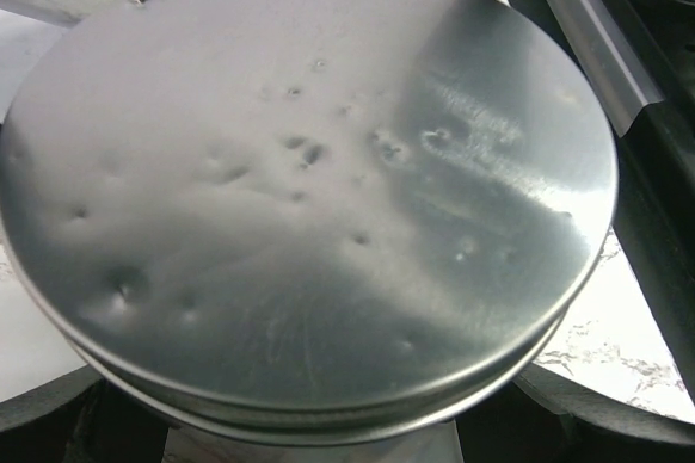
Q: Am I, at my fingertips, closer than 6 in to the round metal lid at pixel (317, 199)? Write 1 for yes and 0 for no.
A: 1
